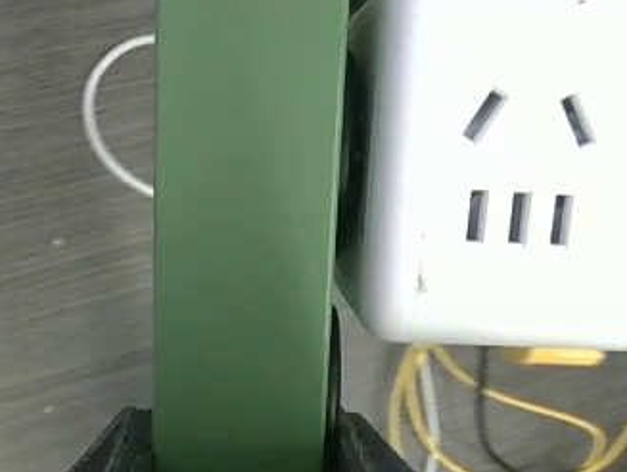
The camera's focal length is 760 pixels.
The estimated depth of pixel <372, 233> from the camera is 11.3 centimetres.
Looking through the camera, pixel <163, 400> is about 11.6 centimetres away.
The z-distance from the camera to pixel <614, 449> is 40.2 centimetres.
Pixel <221, 392> is at a depth of 11.6 centimetres.
In terms of distance to the camera, between pixel <334, 141> and pixel <48, 16> the larger belongs to pixel <48, 16>.
In the real scene, pixel <372, 233> and pixel <163, 400> are separated by 4.2 centimetres, point to point.
Pixel <94, 294> lies at roughly 32.3 centimetres from the camera.
